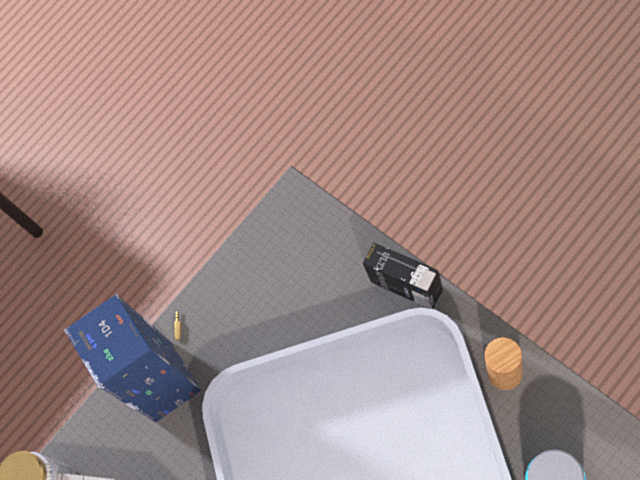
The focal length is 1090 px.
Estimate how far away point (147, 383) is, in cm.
122.3
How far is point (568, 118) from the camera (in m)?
2.350
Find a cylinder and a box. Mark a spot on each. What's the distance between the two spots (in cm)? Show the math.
Cylinder: at (504, 363), depth ≈ 119.5 cm
Box: at (132, 359), depth ≈ 115.6 cm
Offset across the image ≈ 40.1 cm
Depth offset = 119.5 - 115.6 = 3.9 cm
Total distance = √(offset across the image² + depth offset²) = √(40.1² + 3.9²) = 40.3 cm
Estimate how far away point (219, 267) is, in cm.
138.9
